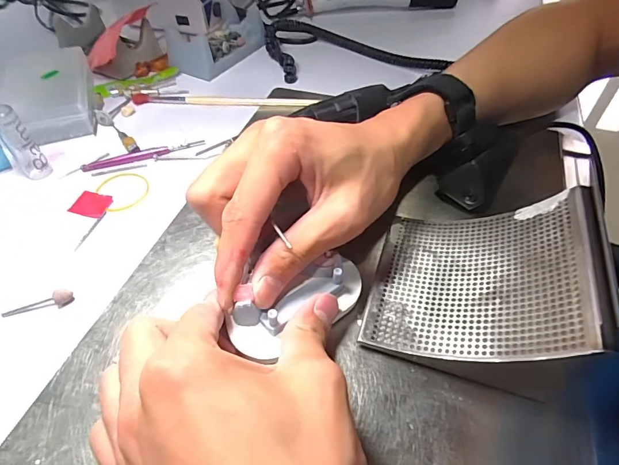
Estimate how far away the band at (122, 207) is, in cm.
31.1
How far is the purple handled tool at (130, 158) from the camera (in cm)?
33.0
